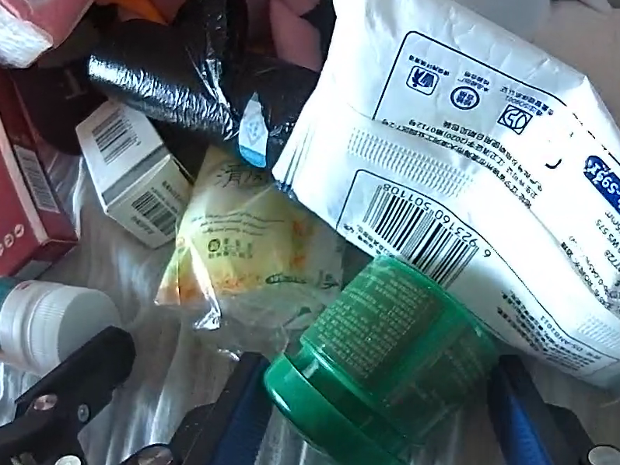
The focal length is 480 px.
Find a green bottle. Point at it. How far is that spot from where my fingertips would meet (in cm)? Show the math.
Where the fingertips would meet: pixel (386, 371), depth ≈ 12.9 cm
Green bottle: pixel (383, 368), depth ≈ 9.2 cm
Ahead = object depth - fingertip depth = 9.2 - 12.9 = -3.7 cm
Right of the fingertips ≈ -0.1 cm
Down from the fingertips ≈ -1.1 cm
Straight-line distance = sqrt(ahead^2 + right^2 + down^2) = sqrt((-3.7)^2 + (-0.1)^2 + (-1.1)^2) = 3.9 cm
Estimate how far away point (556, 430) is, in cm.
8.1
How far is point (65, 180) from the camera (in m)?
0.17
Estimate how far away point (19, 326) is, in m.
0.11
